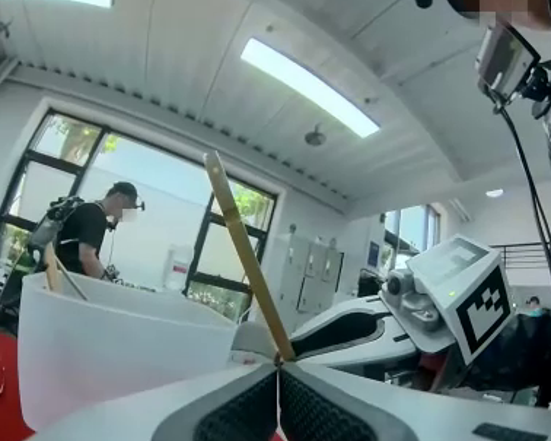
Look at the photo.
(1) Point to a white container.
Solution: <104, 345>
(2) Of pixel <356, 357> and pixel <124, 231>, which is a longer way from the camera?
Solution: pixel <124, 231>
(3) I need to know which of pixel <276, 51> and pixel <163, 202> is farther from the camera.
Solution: pixel <163, 202>
